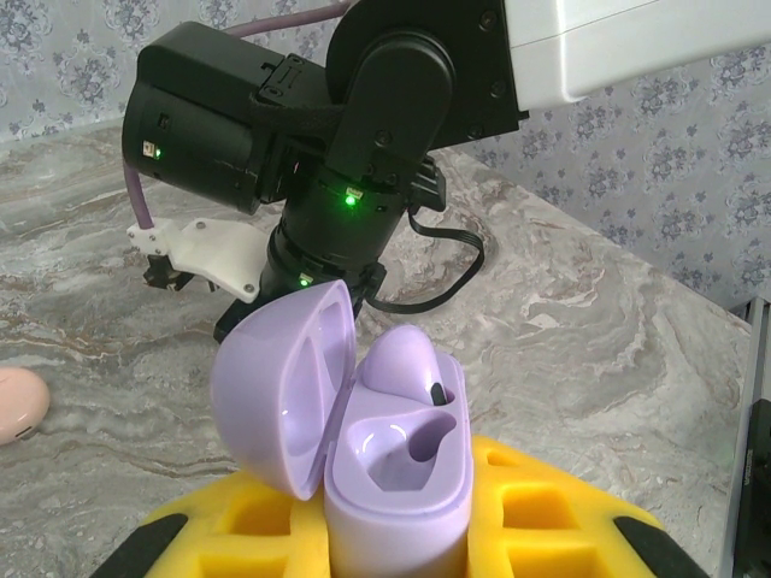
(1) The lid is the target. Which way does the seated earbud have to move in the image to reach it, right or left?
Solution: left
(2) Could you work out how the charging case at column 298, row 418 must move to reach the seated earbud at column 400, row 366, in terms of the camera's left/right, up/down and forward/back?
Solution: 15 millimetres to the right, 6 millimetres up and 11 millimetres forward
